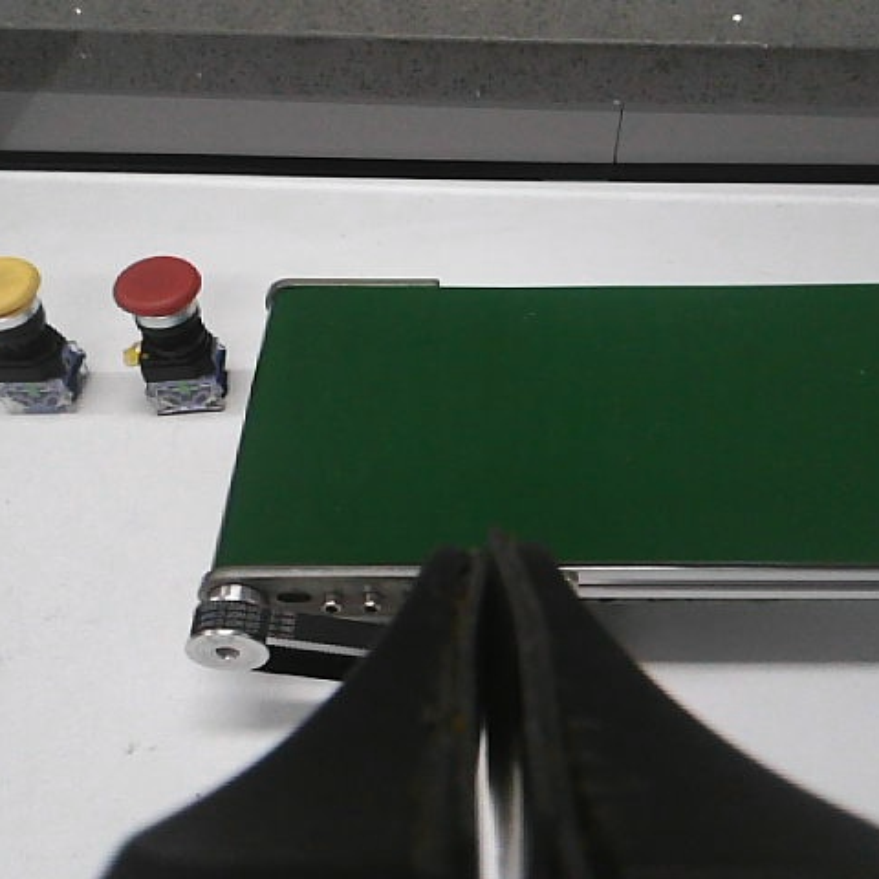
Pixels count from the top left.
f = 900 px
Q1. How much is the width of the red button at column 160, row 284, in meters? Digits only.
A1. 0.037

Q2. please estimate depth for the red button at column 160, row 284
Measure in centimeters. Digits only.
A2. 41.0

